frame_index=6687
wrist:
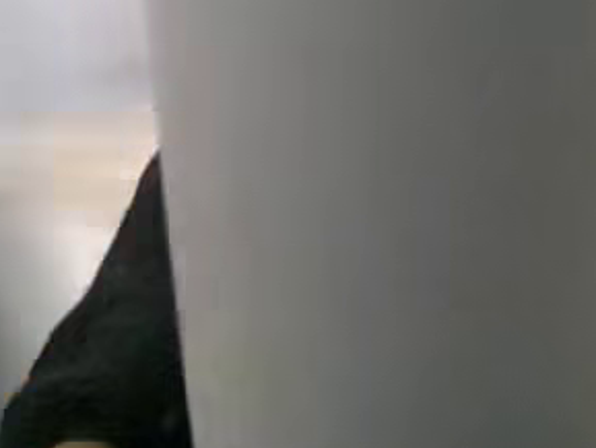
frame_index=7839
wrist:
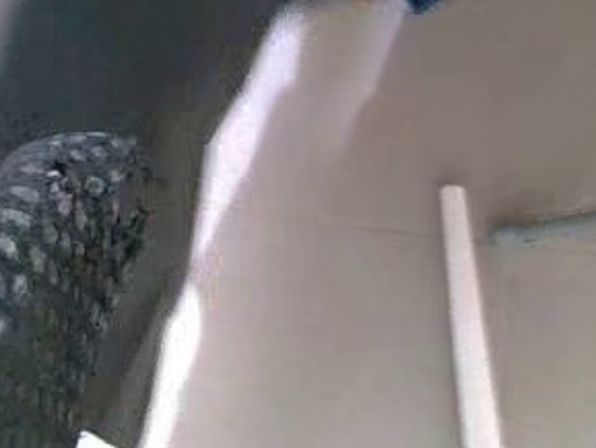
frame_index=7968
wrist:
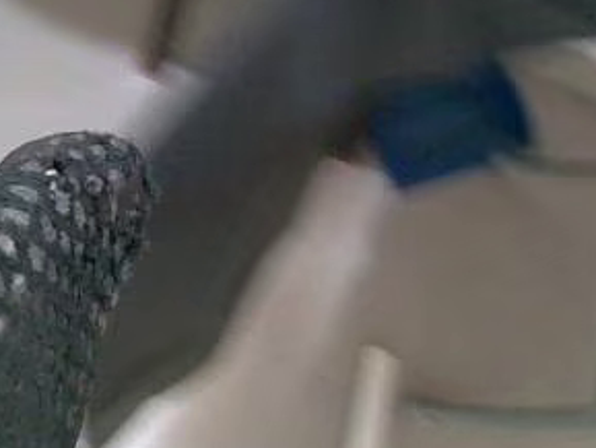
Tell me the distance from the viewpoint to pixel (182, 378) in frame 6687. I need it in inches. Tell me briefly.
Close to 2.6 inches.
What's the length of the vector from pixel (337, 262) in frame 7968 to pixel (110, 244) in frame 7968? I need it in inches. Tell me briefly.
Roughly 33.5 inches in a straight line.
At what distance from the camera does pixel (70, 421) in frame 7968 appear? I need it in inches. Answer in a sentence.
I'd estimate 3.2 inches.
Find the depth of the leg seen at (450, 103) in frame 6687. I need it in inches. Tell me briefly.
Around 2.0 inches.
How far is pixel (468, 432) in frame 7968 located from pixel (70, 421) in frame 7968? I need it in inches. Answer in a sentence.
It comes to 32.8 inches.
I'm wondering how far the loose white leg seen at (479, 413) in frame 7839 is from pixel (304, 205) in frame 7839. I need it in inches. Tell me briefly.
Approximately 10.2 inches.
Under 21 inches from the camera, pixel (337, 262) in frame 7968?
No
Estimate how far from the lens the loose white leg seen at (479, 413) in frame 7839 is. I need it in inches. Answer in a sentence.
The camera is 28.5 inches from the loose white leg seen at (479, 413) in frame 7839.
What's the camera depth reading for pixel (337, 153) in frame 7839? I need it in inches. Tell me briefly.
Estimated at 33.8 inches.
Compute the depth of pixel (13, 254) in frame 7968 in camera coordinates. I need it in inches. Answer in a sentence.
The depth is 2.8 inches.
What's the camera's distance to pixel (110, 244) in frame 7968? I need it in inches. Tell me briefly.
Looks like 3.6 inches.
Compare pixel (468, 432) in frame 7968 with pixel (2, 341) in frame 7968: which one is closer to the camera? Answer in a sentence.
The nearer one is pixel (2, 341) in frame 7968.
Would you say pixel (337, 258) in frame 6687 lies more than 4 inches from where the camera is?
No
